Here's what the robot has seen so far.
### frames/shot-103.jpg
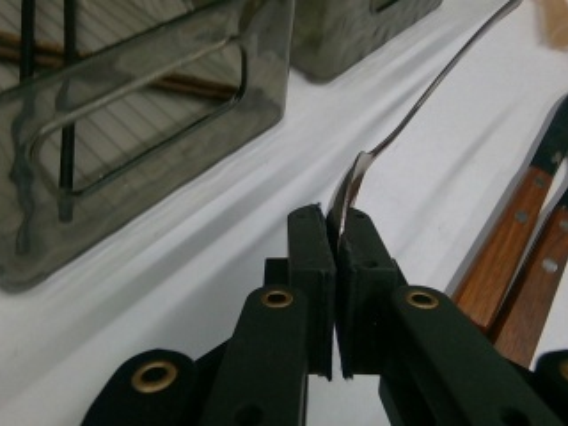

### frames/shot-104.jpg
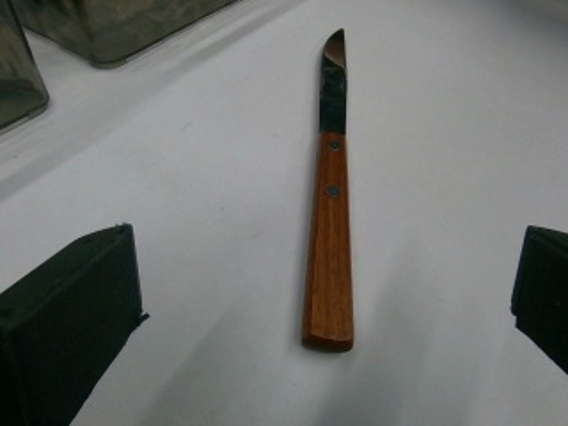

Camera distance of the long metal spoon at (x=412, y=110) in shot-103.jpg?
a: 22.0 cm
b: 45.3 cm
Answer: a
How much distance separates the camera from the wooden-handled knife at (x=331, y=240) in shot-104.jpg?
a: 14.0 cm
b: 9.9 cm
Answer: a
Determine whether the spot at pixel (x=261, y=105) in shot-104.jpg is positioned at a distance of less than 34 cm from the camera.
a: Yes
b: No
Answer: a
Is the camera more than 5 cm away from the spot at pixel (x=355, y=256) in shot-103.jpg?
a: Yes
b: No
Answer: a
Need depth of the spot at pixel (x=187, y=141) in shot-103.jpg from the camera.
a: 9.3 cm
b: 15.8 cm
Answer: b
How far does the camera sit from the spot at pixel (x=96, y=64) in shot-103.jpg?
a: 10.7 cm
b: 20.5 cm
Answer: a
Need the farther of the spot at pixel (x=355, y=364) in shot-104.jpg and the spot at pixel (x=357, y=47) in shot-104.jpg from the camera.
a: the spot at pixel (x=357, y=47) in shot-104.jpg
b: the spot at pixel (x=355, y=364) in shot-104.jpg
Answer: a
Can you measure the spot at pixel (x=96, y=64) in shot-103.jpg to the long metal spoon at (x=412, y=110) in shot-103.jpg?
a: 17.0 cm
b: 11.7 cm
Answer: a
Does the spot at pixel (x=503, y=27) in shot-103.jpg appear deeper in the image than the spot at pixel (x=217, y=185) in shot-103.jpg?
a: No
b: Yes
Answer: b
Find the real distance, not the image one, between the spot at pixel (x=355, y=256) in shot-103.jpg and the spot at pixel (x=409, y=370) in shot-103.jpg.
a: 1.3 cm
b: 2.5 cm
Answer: b
